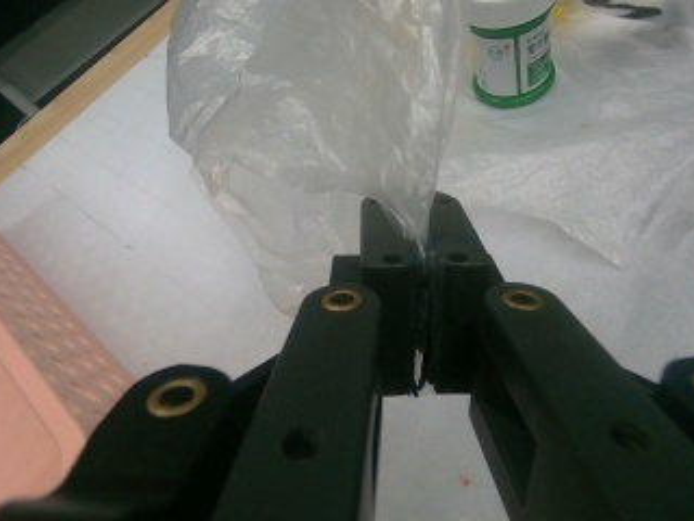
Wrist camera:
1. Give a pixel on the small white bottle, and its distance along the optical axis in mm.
(510, 55), 197 mm
